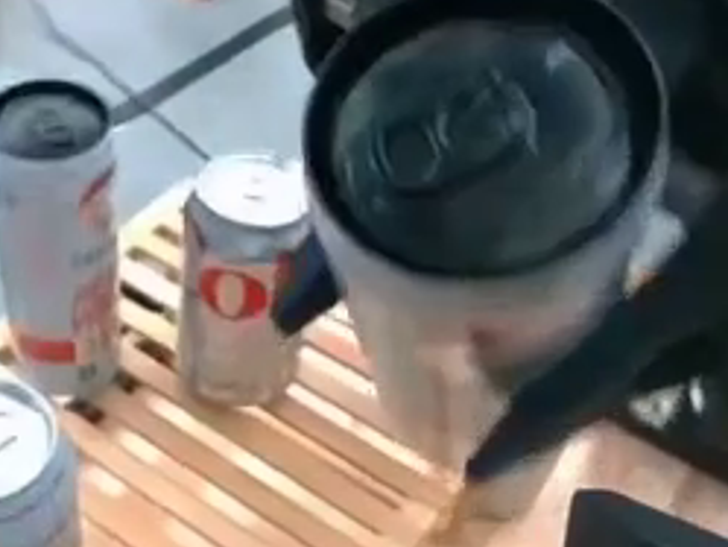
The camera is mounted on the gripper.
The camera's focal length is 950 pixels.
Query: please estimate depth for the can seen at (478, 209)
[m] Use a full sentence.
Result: Measured from the camera, the can seen at (478, 209) is 0.176 m away.
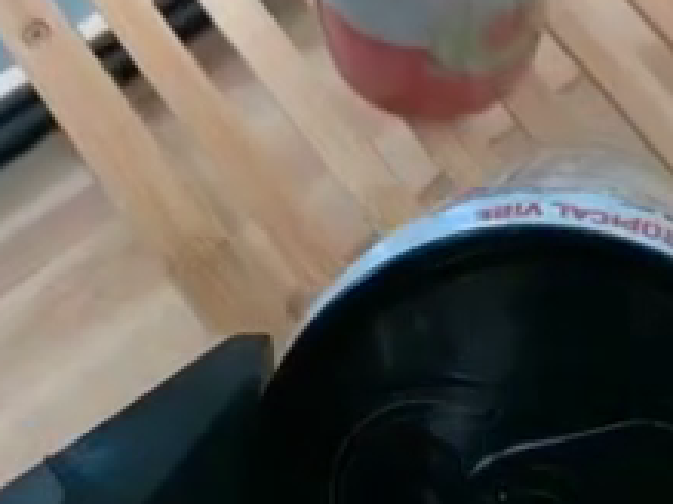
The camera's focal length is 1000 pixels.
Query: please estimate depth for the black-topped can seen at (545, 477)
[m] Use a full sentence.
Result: Measured from the camera, the black-topped can seen at (545, 477) is 0.087 m away.
